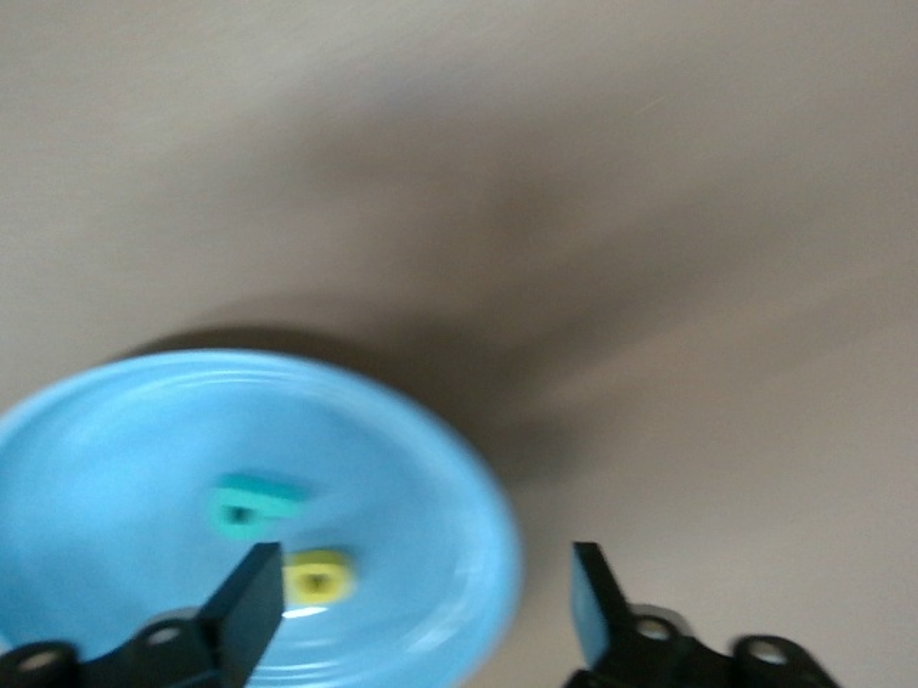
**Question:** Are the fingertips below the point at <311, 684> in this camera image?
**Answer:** No.

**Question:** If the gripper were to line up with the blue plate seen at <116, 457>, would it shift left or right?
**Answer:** Left.

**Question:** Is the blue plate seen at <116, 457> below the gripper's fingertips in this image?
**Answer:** No.

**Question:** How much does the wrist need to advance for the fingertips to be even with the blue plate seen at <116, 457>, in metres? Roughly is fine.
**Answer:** 0.04 metres.

